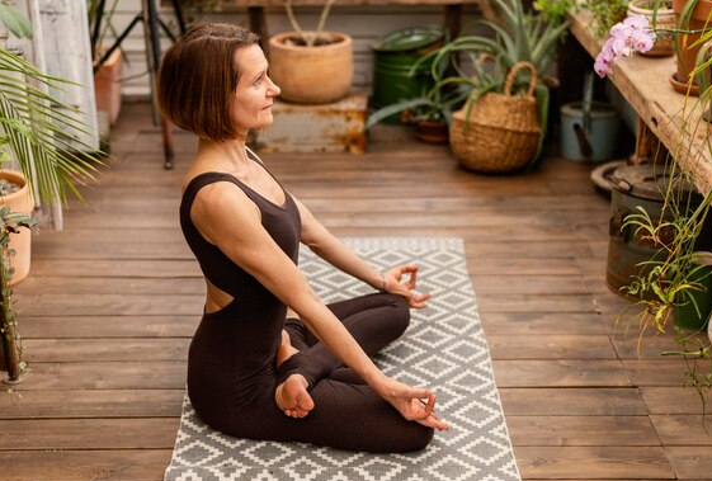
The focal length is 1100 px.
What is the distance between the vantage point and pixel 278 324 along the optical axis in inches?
104

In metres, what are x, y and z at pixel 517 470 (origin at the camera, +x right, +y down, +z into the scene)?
(0.38, 0.54, 2.58)

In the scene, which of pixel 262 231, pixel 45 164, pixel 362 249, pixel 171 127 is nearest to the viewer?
pixel 262 231

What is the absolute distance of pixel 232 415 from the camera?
267cm

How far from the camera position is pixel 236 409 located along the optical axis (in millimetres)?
2661

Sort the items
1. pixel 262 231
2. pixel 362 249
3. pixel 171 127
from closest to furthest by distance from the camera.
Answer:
pixel 262 231 < pixel 362 249 < pixel 171 127

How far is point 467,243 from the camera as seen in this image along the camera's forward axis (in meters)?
3.90

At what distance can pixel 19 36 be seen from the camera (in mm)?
2584

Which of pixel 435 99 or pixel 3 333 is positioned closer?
pixel 3 333

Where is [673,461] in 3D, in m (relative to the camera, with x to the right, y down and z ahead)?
(0.76, 0.53, 2.63)

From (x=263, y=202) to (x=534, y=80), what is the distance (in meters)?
2.15

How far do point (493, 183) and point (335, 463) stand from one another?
2.11 m

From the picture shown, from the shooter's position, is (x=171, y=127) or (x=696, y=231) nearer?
(x=696, y=231)

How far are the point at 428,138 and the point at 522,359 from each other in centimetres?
200

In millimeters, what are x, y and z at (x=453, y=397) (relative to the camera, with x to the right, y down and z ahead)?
(257, 415, 2900)

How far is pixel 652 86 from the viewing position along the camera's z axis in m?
3.35

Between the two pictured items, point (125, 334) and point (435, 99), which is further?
point (435, 99)

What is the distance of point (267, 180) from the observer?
2.63 m

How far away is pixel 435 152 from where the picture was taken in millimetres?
4831

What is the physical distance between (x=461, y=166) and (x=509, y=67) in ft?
1.50

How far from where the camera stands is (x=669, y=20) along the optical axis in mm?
3593

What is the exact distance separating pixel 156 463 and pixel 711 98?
5.33 ft

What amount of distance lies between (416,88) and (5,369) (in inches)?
106
